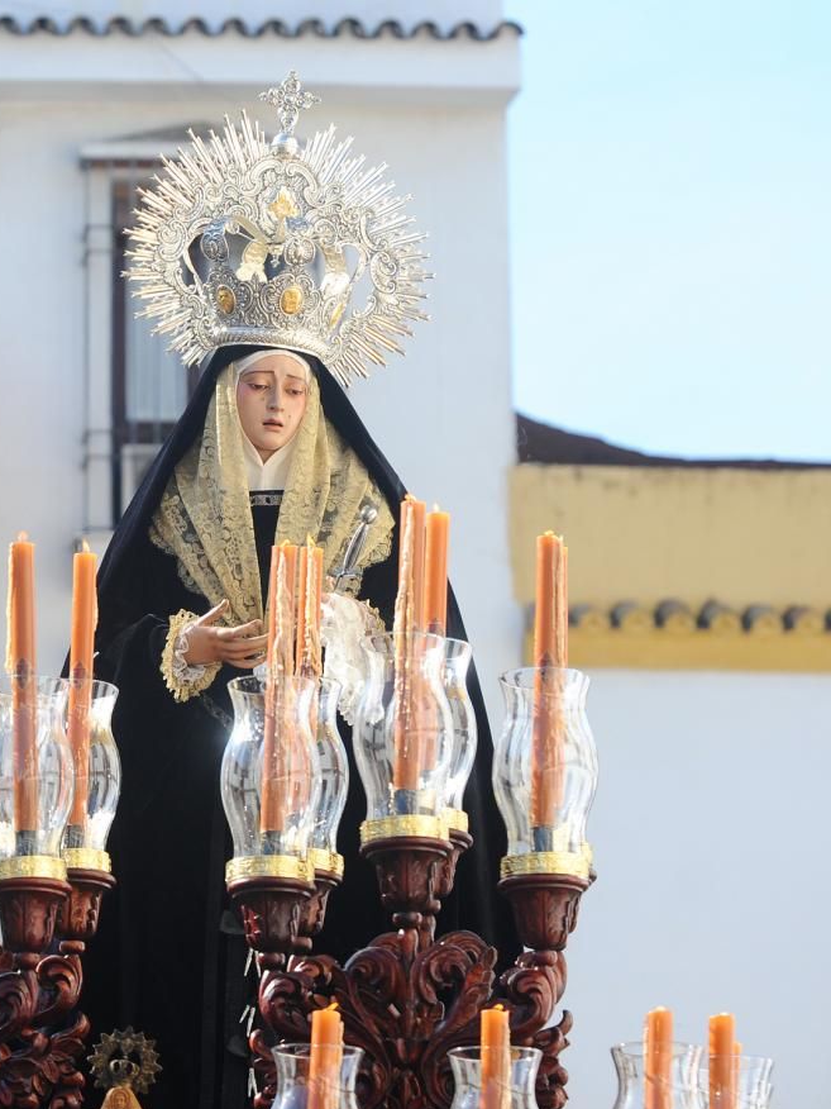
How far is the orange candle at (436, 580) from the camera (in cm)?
827.0
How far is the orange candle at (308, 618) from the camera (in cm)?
828.3
